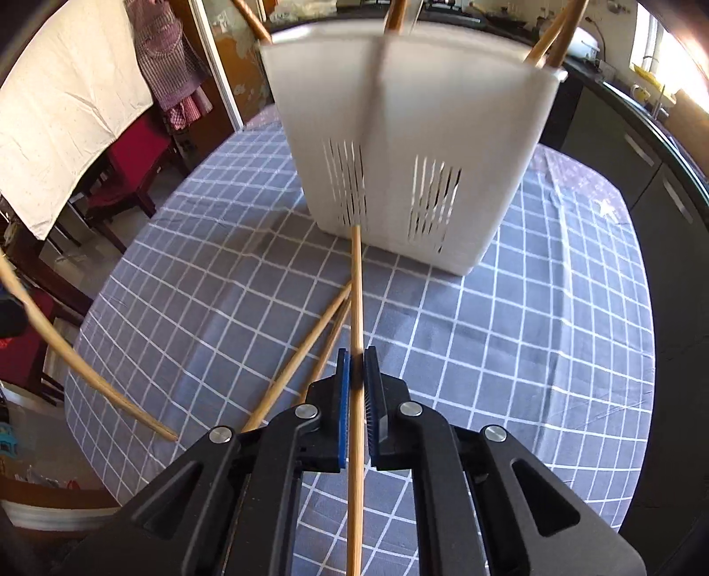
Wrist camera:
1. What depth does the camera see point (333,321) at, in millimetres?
189mm
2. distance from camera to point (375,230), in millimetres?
191mm
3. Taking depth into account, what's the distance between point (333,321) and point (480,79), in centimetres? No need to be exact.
17cm
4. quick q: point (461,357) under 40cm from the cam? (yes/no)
Yes
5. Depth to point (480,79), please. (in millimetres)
70mm
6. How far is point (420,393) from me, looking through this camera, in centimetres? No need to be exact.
16cm
